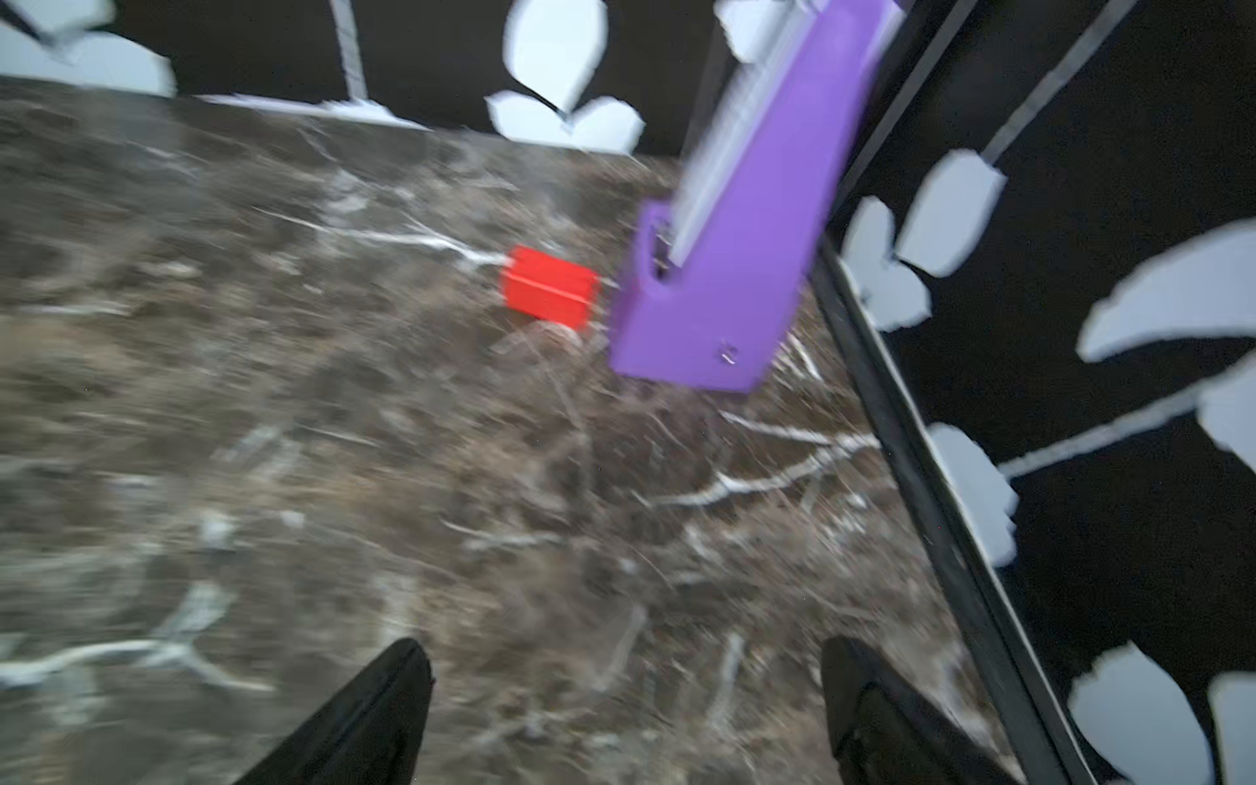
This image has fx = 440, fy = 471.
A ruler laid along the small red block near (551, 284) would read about 63 mm.
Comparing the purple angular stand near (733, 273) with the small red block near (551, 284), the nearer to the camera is the purple angular stand.
